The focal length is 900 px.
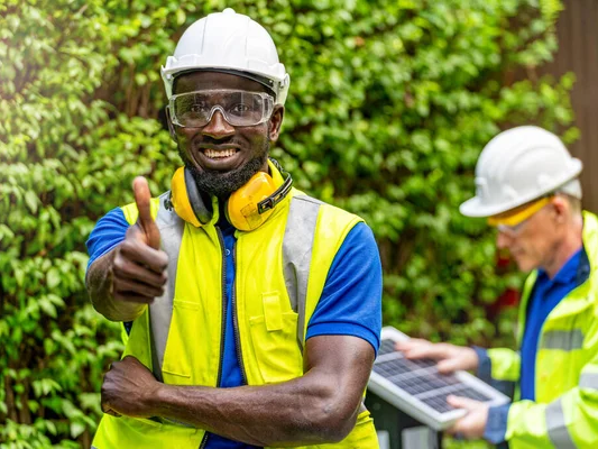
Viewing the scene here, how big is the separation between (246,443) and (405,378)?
1.10 m

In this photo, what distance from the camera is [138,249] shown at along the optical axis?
72.6 inches

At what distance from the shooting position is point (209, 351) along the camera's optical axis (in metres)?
2.26

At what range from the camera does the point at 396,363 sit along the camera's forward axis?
3.34 m

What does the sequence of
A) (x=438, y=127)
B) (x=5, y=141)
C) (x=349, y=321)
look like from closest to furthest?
(x=349, y=321) → (x=5, y=141) → (x=438, y=127)

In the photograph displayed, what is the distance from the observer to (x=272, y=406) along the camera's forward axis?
215 cm

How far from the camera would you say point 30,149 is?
3204 mm

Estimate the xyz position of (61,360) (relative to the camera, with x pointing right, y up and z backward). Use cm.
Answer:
(-84, -48, -322)

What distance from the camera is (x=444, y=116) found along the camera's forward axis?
4.99 metres

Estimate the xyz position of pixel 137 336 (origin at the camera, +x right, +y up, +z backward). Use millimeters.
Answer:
(-415, -287, -2324)

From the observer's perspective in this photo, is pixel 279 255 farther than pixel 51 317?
No

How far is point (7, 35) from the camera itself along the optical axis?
120 inches

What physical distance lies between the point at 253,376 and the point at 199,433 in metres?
0.20

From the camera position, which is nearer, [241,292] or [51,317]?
[241,292]

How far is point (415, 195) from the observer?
4865 mm

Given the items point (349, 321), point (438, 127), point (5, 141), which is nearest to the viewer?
point (349, 321)

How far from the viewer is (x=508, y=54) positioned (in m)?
5.45

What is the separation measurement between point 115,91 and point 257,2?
0.74 meters

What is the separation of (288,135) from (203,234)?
1846 millimetres

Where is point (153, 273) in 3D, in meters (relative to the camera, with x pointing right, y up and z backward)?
(-0.30, -0.10, -1.85)

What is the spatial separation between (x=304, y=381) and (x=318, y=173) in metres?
2.17

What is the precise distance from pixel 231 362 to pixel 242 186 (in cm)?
44
